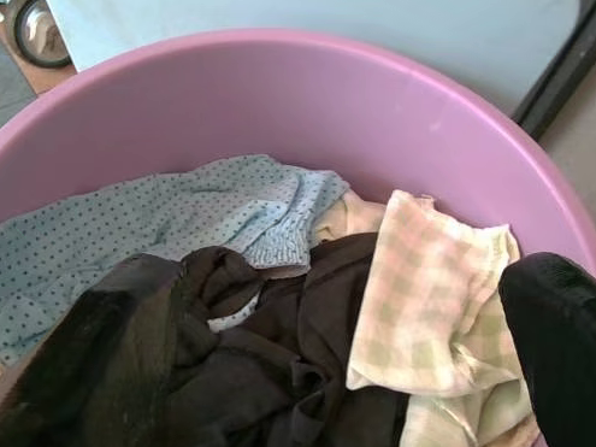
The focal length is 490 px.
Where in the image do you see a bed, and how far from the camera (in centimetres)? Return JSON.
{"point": null, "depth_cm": null}
Where in the image do you see a pale checked cloth, and how far from the camera (in centimetres)? Return JSON.
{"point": [426, 310], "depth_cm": 24}
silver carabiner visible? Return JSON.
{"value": false}
The surface at <33, 336> further away than the blue dotted cloth near <161, 224>? Return JSON.
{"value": false}
How far are the surface at <417, 354> and the black garment near <269, 405> from each other? Answer in centimetres. Round it. Return JSON.
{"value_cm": 7}
Work out how far the surface at <223, 99> is from the camera's viewpoint. Answer in centimetres. Round it. Return JSON.
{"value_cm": 32}
